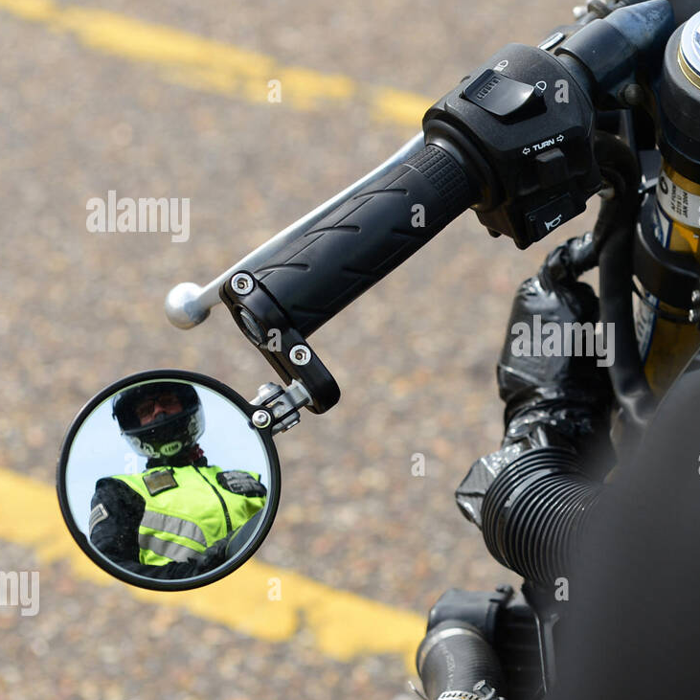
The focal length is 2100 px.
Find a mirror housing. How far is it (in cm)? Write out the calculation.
Pixel: (169, 480)
Endpoints: (65, 522), (280, 427)
Apparent size = sqrt((280 - 65)^2 + (522 - 427)^2) = 235 px
Actual size ≈ 9.3 cm
Depth = focal length * actual size / apparent size = 2100 * 9.3 / 235 = 83.1 cm
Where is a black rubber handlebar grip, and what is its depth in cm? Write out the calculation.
Pixel: (367, 237)
Endpoints: (280, 304), (462, 165)
Apparent size = sqrt((462 - 280)^2 + (304 - 165)^2) = 229 px
Actual size ≈ 9.0 cm
Depth = focal length * actual size / apparent size = 2100 * 9.0 / 229 = 82.5 cm
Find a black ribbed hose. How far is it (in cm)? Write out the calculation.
Pixel: (538, 512)
Endpoints: (517, 572), (561, 447)
Apparent size = sqrt((561 - 517)^2 + (572 - 447)^2) = 133 px
Actual size ≈ 6.0 cm
Depth = focal length * actual size / apparent size = 2100 * 6.0 / 133 = 94.7 cm
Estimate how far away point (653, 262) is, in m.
0.945
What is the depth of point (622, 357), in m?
0.998
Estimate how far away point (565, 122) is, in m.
0.846
